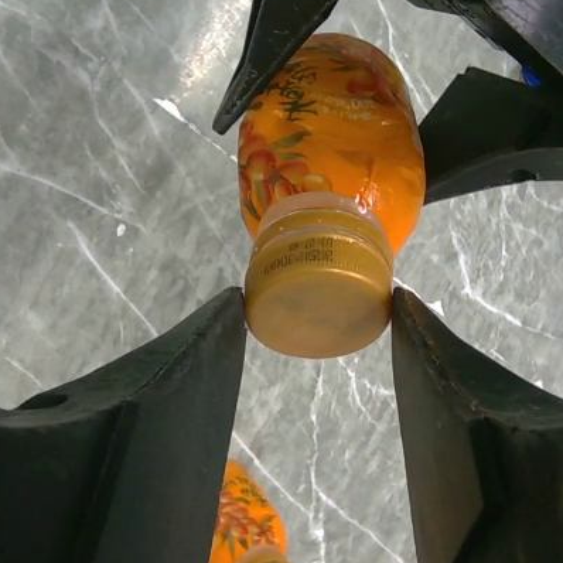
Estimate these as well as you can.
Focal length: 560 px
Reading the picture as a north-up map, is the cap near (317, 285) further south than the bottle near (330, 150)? Yes.
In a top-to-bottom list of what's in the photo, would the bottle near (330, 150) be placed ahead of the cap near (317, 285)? Yes.
